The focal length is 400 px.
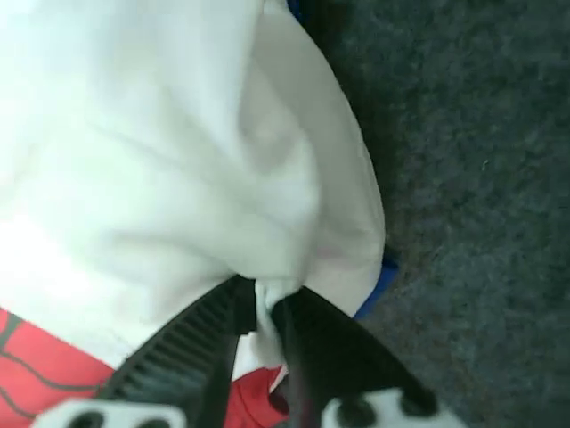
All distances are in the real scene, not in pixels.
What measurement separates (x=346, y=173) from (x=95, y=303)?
91mm

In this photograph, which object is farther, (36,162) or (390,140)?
(390,140)

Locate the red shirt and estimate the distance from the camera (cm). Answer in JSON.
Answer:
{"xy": [36, 366], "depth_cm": 14.9}

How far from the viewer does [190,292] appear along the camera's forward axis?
0.416 feet

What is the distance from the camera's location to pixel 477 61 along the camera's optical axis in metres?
0.160

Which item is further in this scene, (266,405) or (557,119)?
(266,405)

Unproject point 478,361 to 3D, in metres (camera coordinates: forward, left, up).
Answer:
(0.202, -0.098, -0.073)

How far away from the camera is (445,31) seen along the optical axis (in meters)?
0.157

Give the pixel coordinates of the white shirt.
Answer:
(177, 160)

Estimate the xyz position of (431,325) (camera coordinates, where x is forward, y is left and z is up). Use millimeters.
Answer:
(198, -73, -54)

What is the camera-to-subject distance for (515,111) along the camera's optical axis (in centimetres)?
16.5

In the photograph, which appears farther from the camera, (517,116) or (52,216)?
(517,116)

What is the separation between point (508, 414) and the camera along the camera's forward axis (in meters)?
0.209

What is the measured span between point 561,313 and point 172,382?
0.620 feet

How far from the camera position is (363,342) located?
0.319 feet

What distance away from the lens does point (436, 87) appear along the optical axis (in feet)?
0.538

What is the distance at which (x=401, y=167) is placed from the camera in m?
0.175

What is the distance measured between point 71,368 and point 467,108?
0.183 meters
